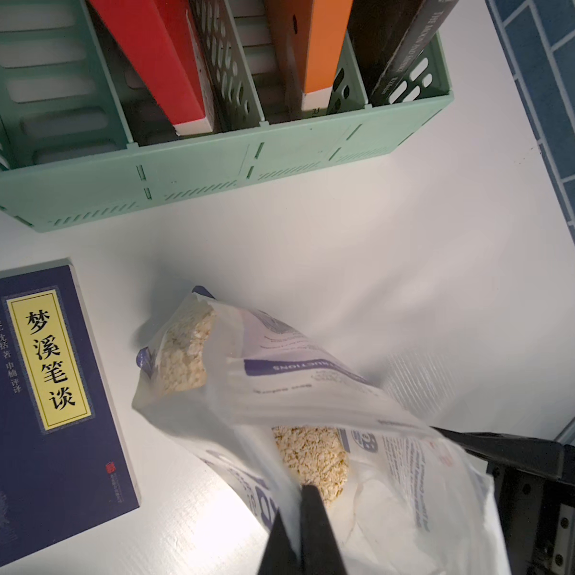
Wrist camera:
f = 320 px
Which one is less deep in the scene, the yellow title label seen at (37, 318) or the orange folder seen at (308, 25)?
the orange folder
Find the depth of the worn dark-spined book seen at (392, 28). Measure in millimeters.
approx. 185 mm
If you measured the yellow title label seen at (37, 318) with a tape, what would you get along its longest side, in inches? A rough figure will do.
approx. 4 in
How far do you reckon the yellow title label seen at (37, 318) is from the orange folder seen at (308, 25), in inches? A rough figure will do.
approx. 10 in
